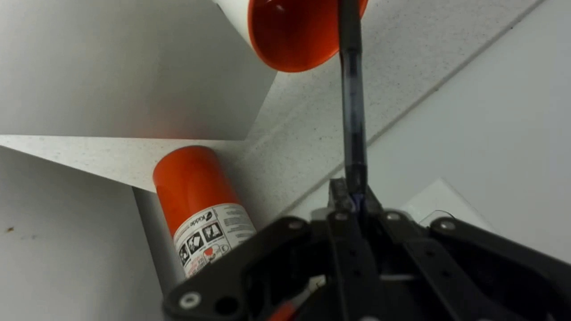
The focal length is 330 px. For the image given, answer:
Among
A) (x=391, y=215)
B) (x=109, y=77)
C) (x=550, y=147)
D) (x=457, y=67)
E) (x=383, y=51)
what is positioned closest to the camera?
(x=391, y=215)

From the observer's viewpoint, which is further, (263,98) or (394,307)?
(263,98)

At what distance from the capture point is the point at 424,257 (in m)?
0.10

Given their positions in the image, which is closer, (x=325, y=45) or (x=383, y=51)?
(x=325, y=45)

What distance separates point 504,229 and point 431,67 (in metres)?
0.18

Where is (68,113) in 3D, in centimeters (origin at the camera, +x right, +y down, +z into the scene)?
(-17.7, -3.9, 26.6)

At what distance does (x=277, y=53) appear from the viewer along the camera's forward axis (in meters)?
0.21

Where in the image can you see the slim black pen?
(353, 106)

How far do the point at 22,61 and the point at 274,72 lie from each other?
0.676ft

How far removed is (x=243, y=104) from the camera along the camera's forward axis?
352mm

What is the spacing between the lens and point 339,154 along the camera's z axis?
0.38m

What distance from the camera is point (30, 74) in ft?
0.76

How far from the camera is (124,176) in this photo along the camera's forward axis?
0.37 m

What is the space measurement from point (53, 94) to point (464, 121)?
370 millimetres

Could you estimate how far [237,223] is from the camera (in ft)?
1.10

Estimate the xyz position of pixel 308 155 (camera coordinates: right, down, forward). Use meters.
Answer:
(0.026, -0.007, 0.392)

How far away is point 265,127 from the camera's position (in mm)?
394

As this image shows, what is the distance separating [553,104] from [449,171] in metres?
0.11
